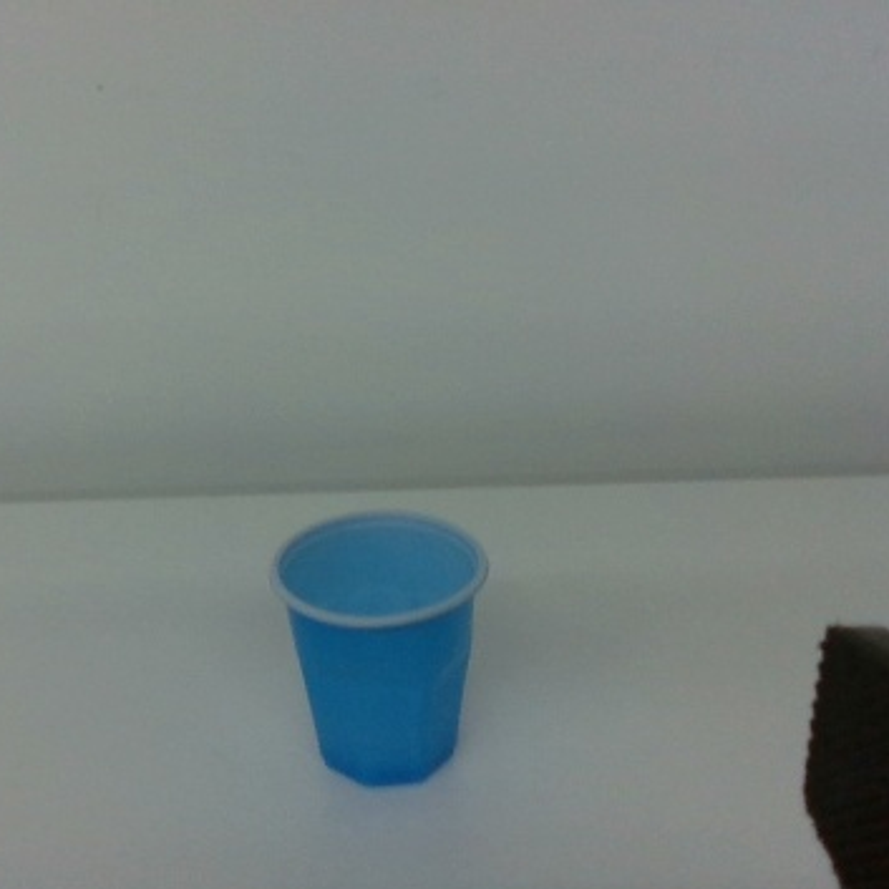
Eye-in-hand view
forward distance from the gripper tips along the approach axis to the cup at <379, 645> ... 20.3 centimeters.
